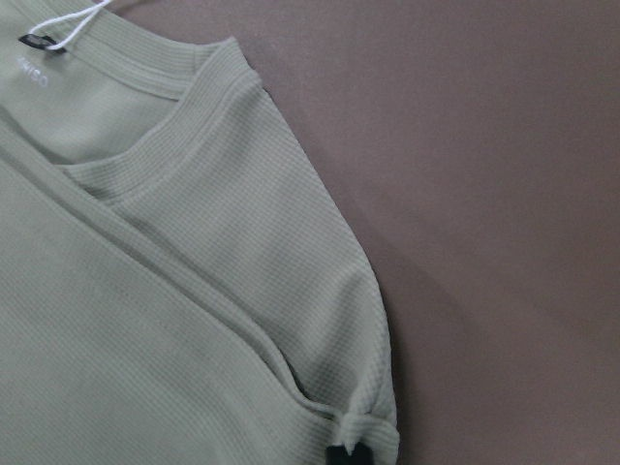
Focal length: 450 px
(1) Estimate depth: pixel <187, 17>. Tell me briefly.
Solution: Somewhere near 209 millimeters.
(2) How much more distant from the viewpoint is pixel <132, 19> than pixel <363, 422>? Tell me briefly.
Solution: That's about 55 millimeters.
(3) Depth of pixel <283, 203> from the viewer? Tell me briefly.
Solution: Estimated at 190 millimeters.
(4) How far into the scene is pixel <376, 44>, counting from the camera? Tell me briefly.
Solution: Around 193 millimeters.
(5) Tell me the distance from the viewpoint to pixel <81, 392>. Tell me briefly.
Solution: 195 millimeters, roughly.
(6) please estimate depth for pixel <50, 448>
Tell me briefly.
Solution: 197 millimeters or so.
